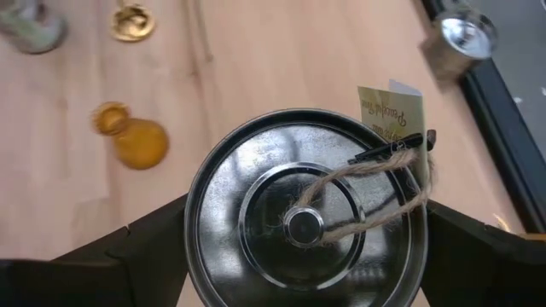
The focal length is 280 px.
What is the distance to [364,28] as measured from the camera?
10.77 inches

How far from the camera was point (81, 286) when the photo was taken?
0.05m

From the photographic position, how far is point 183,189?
0.36 metres

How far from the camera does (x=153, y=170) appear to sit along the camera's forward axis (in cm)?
36.2

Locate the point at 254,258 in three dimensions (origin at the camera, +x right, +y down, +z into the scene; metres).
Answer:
(-0.005, 0.032, 0.086)

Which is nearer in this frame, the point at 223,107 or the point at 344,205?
the point at 344,205

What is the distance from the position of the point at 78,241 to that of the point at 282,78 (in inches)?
12.30

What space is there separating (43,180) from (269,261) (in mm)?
393

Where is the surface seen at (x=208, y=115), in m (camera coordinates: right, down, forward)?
(-0.088, -0.055, 0.388)

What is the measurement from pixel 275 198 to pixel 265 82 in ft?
0.57

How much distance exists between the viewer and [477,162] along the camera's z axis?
0.39m

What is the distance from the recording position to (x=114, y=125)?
28.3 cm

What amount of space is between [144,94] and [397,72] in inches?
12.90

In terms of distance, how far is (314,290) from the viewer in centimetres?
8.4

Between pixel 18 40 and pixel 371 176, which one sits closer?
pixel 371 176

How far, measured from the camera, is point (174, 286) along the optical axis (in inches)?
3.18

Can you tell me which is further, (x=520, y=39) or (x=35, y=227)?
(x=520, y=39)

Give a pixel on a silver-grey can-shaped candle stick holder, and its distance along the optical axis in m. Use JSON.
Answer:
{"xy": [308, 212], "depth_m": 0.085}
